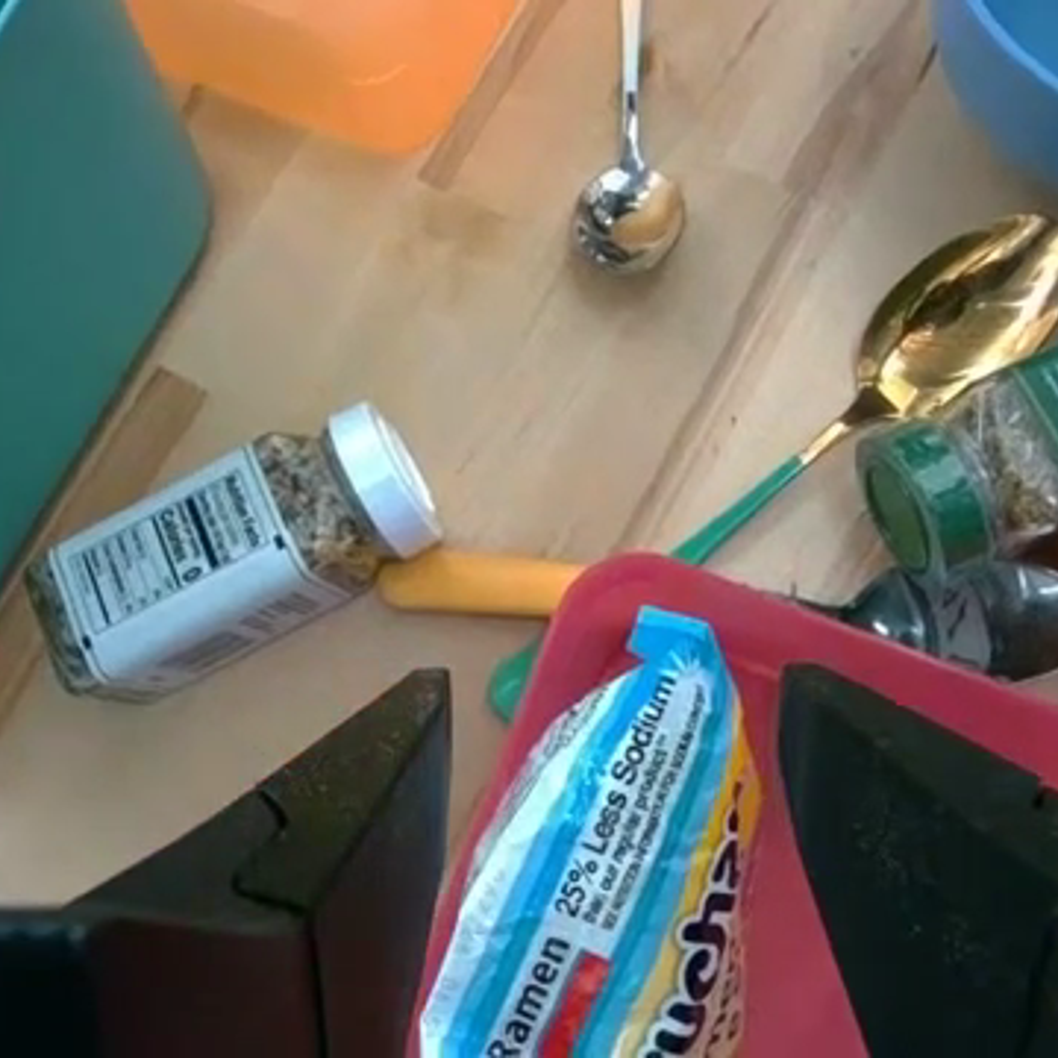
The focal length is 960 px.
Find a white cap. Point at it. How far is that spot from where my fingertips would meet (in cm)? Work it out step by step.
Where the fingertips would meet: at (616, 704), depth ≈ 11.0 cm
White cap: at (383, 483), depth ≈ 25.0 cm
Ahead = object depth − fingertip depth = 25.0 − 11.0 = 14.0 cm
Right of the fingertips ≈ -4.8 cm
Down from the fingertips ≈ -3.3 cm
Distance = √(ahead² + right² + down²) = √(14.0² + (-4.8)² + (-3.3)²) = 15.2 cm
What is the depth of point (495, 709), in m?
0.274
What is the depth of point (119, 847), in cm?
28.2
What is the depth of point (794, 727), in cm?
9.9
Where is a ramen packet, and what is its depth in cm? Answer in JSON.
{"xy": [592, 853], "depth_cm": 15.9}
